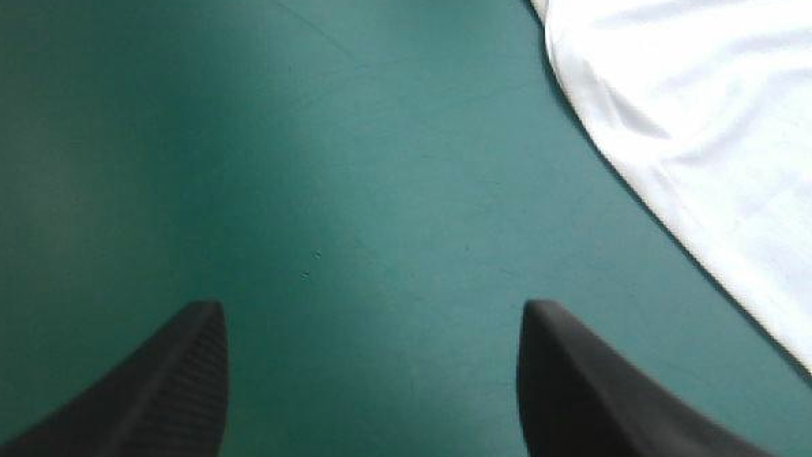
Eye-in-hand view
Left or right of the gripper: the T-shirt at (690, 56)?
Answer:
right
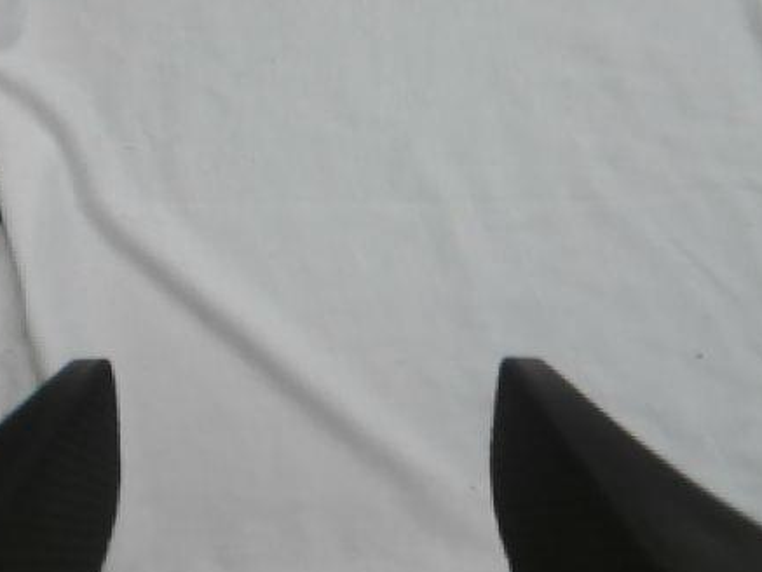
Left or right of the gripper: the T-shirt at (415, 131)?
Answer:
right
